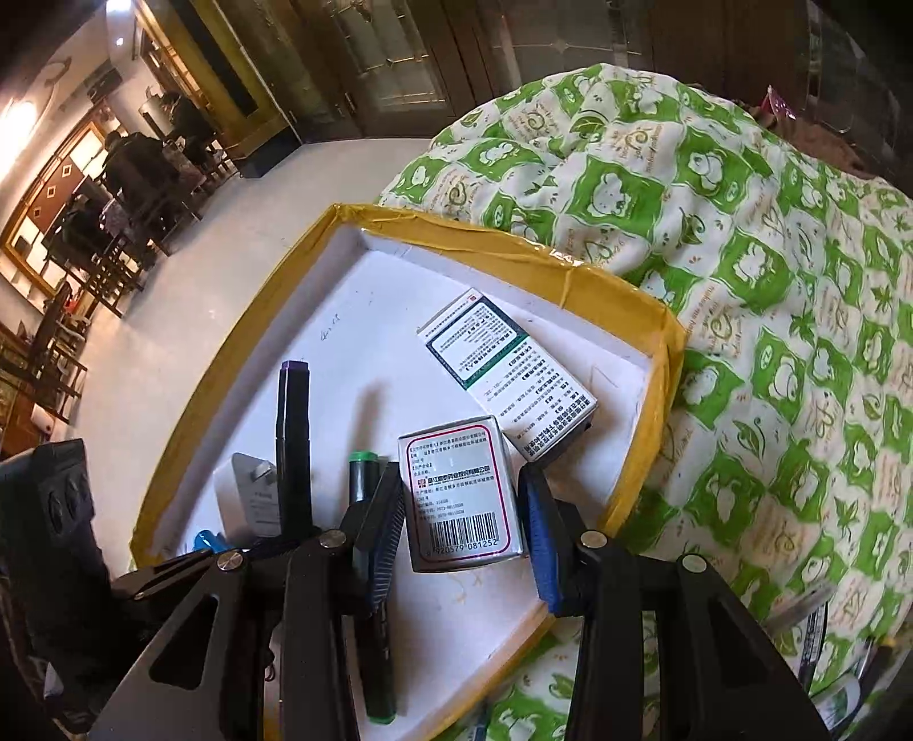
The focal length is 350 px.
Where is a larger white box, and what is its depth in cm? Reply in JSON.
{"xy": [508, 371], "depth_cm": 13.2}
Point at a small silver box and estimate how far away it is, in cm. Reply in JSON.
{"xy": [460, 493], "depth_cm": 10.3}
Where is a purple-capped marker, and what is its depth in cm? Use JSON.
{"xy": [293, 451], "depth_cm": 14.3}
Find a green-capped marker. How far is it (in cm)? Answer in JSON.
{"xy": [366, 485], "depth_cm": 15.3}
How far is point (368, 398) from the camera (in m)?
0.184
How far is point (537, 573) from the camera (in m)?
0.081
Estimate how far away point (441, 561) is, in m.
0.096
